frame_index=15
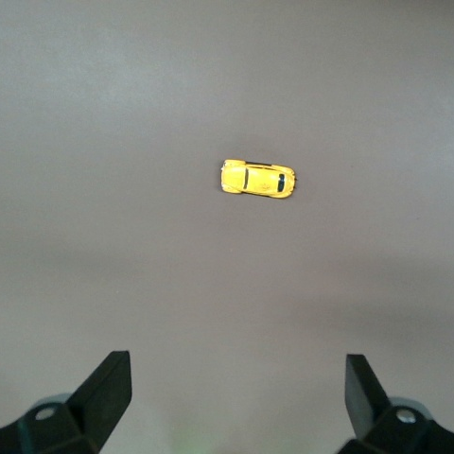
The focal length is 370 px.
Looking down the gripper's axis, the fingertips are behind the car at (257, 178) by 366 mm.
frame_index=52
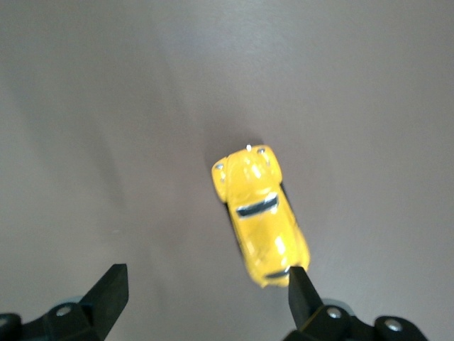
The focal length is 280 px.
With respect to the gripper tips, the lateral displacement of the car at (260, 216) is 32 mm to the right.
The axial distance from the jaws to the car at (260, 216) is 20 mm.
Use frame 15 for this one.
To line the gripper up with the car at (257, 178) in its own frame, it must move 89 mm up.
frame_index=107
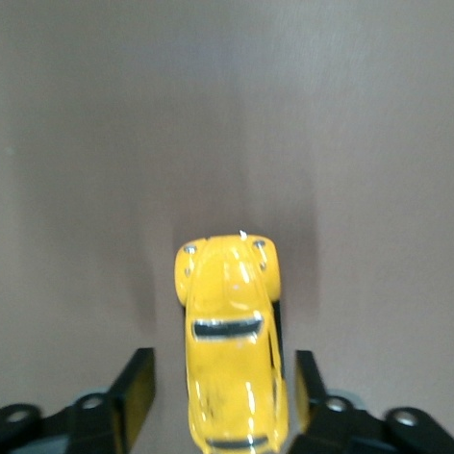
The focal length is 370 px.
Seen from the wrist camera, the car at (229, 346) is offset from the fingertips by 2 mm to the right.
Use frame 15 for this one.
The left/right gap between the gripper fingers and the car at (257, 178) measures 4 mm to the right.
